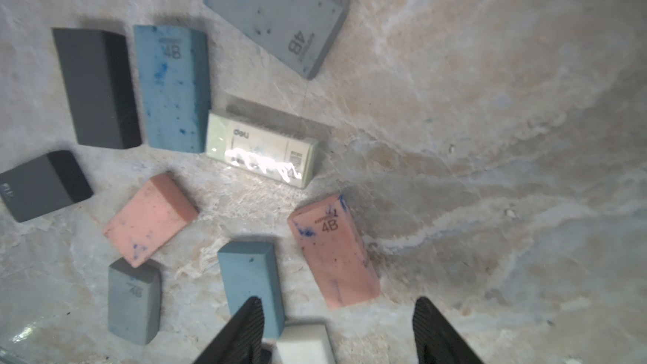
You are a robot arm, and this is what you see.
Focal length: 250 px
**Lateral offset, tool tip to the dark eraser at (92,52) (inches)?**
Looks like 3.9 in to the left.

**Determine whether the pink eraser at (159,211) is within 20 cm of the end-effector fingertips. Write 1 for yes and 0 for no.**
1

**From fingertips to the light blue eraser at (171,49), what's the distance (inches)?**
The fingertips are 4.4 in from the light blue eraser at (171,49).

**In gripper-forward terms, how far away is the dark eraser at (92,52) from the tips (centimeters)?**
The dark eraser at (92,52): 4.4 cm.

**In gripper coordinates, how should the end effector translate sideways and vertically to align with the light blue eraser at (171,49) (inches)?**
The alignment correction needed for the light blue eraser at (171,49) in the end effector's frame is 2.5 in to the left and 3.3 in up.

